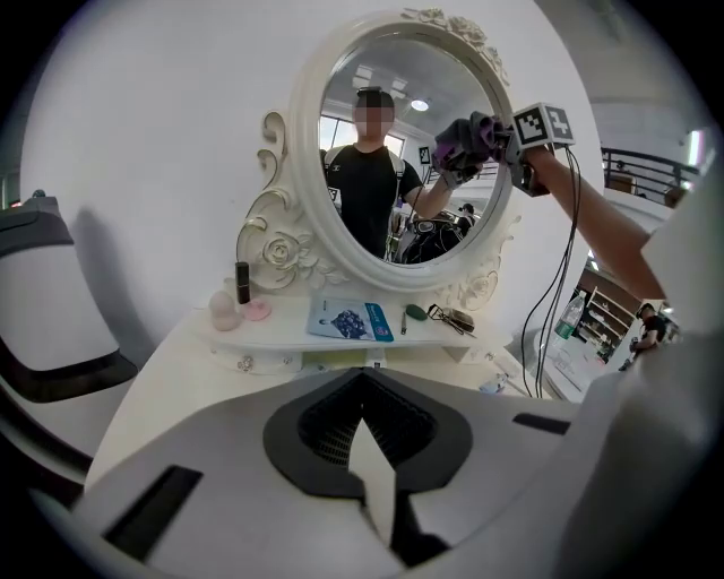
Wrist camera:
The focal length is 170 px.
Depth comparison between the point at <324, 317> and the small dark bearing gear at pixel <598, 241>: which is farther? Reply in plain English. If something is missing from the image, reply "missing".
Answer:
missing
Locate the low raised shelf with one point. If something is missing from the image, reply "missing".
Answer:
<283, 331>
